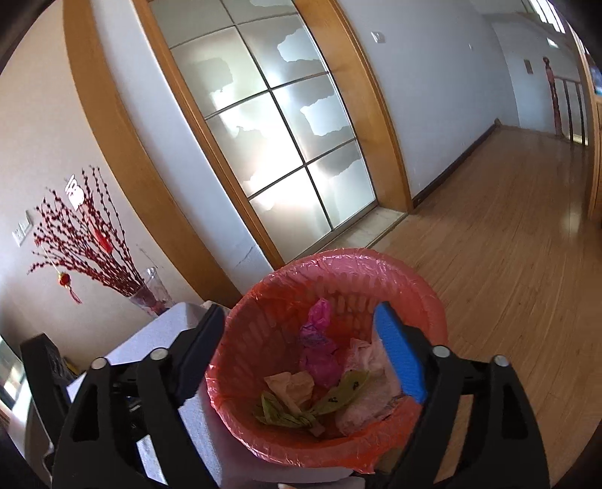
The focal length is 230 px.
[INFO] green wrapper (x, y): <339, 395>
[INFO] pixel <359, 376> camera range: 30.2cm
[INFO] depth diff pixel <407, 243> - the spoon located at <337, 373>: not in the image
